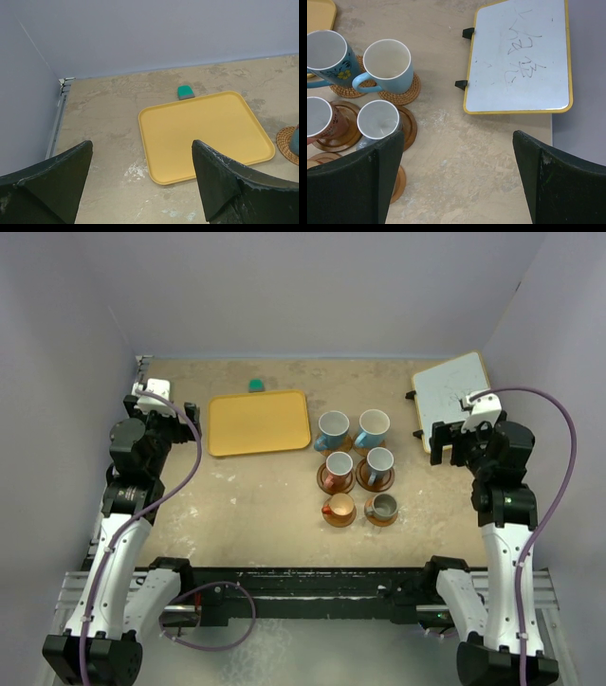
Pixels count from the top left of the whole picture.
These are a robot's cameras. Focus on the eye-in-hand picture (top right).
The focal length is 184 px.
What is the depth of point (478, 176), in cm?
39.6
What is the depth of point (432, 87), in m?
0.439
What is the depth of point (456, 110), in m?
0.431
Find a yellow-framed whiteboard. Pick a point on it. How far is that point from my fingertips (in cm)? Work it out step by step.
Where the fingertips would meet: at (458, 133), depth: about 15.0 cm
Yellow-framed whiteboard: at (519, 56), depth: about 38.7 cm
Ahead = object depth - fingertip depth = 38.7 - 15.0 = 23.7 cm
Right of the fingertips: about 12.9 cm
Down from the fingertips: about -13.9 cm
Straight-line distance = sqrt(ahead^2 + right^2 + down^2) = sqrt(23.7^2 + 12.9^2 + (-13.9)^2) = 30.4 cm
